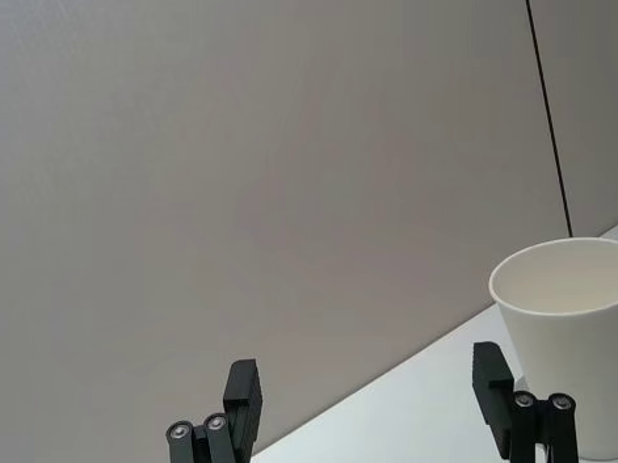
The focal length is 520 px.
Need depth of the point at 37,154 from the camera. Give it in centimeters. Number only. 31.3
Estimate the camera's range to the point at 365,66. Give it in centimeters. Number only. 39.2
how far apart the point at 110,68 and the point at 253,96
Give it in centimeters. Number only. 9.3
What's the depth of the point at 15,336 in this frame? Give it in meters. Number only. 0.326
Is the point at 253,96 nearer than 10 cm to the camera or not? No.
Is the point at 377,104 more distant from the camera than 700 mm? No.
